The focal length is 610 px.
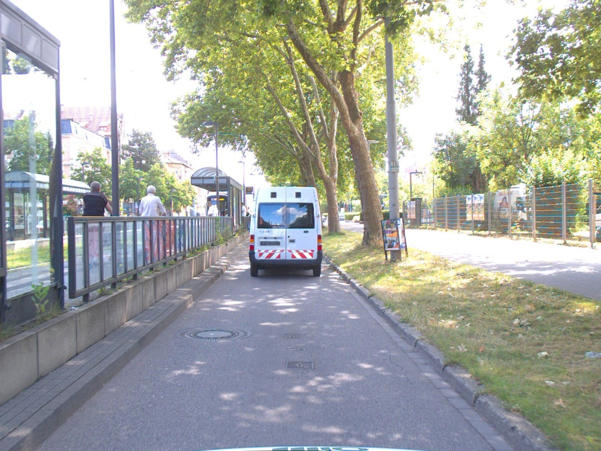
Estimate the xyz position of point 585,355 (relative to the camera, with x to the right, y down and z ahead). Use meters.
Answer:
(2.88, 1.25, 6.20)

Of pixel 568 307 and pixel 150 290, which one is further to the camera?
pixel 150 290

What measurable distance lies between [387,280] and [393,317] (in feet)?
14.0

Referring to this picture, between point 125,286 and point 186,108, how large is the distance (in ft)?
132

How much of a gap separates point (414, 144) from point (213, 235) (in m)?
32.6

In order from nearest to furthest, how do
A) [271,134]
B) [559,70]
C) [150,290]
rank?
[150,290] < [559,70] < [271,134]

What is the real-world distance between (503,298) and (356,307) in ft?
7.99

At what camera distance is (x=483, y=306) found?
374 inches

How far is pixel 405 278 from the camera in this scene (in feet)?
45.0

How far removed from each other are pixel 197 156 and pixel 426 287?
1603 inches

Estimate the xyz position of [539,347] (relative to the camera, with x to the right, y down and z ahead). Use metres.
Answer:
(2.57, 1.25, 6.59)

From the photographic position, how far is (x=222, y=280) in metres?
14.9

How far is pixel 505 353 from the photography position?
638cm

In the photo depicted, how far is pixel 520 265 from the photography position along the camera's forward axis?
14.3m

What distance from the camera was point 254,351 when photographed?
6.99m

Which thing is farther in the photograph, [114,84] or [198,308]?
[198,308]

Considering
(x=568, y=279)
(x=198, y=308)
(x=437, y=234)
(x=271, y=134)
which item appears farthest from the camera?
(x=271, y=134)

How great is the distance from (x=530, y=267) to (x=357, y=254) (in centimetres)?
720

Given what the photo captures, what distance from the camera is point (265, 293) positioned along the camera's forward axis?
12.5 metres

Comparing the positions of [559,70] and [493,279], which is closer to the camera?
[493,279]

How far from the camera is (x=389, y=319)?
9.40 m

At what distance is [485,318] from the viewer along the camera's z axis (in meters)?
8.62

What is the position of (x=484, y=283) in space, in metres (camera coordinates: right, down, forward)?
(3.59, 1.08, 11.91)
